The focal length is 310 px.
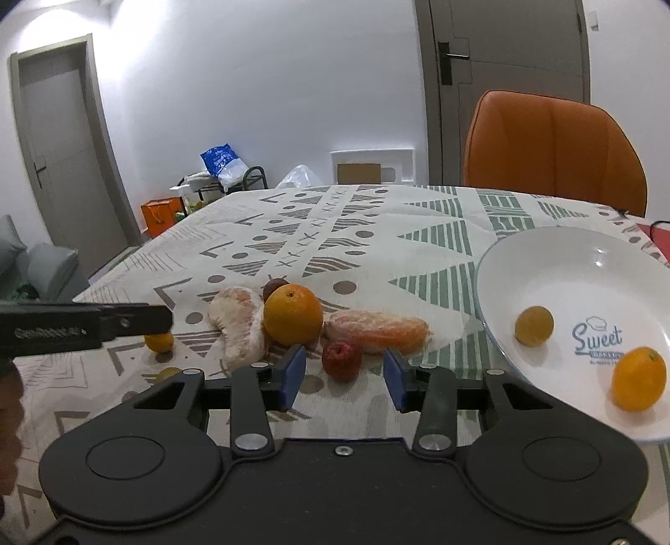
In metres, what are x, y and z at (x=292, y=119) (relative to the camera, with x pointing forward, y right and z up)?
(1.617, -0.294, 0.900)

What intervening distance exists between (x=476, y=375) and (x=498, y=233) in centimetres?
18.3

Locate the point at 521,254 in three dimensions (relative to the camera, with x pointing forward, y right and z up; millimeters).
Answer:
(218, 139, 18)

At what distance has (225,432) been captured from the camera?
153mm

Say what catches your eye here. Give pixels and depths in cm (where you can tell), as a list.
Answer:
- small red fruit [341,359]: 17.6 cm
- dark red fruit [274,287]
- white plate [586,268]: 20.9 cm
- yellow fruit [534,326]: 16.9 cm
- big orange [293,315]: 19.9 cm

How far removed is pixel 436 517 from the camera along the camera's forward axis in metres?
0.037

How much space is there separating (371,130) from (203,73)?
1.179 m

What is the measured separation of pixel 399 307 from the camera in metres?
0.228

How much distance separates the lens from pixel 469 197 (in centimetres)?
39.4

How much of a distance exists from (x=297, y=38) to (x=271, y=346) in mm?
1754

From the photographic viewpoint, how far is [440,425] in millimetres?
62

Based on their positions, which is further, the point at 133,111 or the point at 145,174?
the point at 145,174

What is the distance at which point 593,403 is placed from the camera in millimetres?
127

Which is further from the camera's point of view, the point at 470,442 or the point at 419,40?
the point at 419,40

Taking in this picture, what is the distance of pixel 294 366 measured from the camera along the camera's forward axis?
0.352 ft

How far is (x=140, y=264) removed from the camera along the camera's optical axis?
1.165 feet

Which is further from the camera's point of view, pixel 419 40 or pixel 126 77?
pixel 126 77

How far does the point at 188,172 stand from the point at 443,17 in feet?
6.390
